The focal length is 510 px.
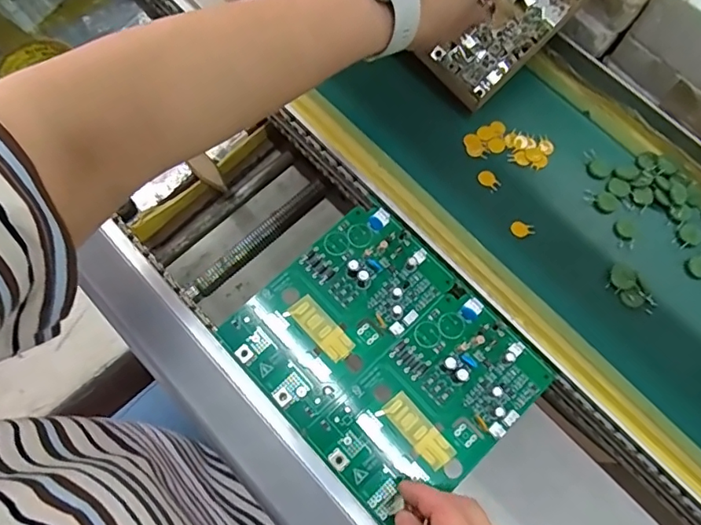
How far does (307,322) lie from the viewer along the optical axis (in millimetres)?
378

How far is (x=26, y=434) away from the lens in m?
0.257

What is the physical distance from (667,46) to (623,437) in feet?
1.068

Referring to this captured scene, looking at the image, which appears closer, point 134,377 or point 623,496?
point 623,496

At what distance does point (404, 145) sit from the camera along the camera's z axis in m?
0.399

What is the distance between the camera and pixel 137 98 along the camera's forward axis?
271 millimetres

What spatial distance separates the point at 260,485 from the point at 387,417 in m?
0.099

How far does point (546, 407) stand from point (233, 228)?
1.085ft

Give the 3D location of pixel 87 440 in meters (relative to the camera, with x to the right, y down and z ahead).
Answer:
(-0.145, 0.098, 0.283)

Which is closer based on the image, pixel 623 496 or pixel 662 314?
pixel 662 314

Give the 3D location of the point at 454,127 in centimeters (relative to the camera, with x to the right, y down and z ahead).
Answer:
(8.4, -10.9, 41.5)

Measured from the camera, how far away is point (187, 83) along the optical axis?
11.21 inches

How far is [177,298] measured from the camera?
1.241 feet

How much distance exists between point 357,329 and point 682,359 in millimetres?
234

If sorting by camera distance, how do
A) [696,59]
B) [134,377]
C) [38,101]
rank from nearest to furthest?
[38,101]
[696,59]
[134,377]

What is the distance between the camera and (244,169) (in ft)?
1.702

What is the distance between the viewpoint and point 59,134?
9.70 inches

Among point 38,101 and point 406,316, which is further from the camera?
point 406,316

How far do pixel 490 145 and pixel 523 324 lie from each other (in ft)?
0.483

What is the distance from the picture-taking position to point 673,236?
1.299ft

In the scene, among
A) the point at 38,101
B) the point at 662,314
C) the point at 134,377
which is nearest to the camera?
the point at 38,101

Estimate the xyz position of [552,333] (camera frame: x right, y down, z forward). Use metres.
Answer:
(0.147, 0.052, 0.372)

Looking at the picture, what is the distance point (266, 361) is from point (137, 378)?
30.2cm
